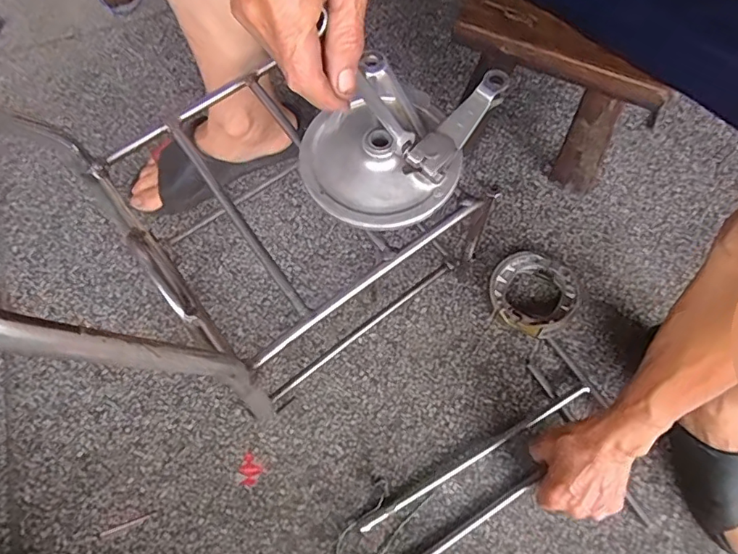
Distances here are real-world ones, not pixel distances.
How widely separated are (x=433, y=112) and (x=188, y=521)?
0.47 metres

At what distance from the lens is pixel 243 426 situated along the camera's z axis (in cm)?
57.8

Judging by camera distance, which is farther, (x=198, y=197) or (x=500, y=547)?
(x=198, y=197)

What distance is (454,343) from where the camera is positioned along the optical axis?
61.0 centimetres

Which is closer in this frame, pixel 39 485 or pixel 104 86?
pixel 39 485

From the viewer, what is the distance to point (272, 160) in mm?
702

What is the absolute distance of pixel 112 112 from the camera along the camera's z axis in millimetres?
744

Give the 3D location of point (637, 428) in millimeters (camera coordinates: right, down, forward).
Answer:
(221, 125, 429)

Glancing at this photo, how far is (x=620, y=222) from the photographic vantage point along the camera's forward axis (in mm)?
669

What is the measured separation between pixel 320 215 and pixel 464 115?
0.30 m

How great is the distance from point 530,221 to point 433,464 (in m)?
0.33

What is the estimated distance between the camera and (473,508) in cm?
54.3

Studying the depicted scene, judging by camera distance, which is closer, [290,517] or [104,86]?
[290,517]

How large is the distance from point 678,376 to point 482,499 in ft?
0.83

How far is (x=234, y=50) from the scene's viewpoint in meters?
0.50

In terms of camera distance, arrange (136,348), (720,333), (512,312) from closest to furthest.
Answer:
(136,348) < (720,333) < (512,312)

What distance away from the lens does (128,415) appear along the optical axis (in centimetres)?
58.5

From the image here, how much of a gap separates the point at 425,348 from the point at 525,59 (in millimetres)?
333

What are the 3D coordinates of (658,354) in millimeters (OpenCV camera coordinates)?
(220, 59, 395)

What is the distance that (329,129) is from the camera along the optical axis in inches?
17.45

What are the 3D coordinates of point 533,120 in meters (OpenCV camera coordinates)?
(0.232, -0.219, 0.731)

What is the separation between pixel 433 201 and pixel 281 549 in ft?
1.26

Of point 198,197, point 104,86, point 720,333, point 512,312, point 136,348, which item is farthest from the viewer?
point 104,86
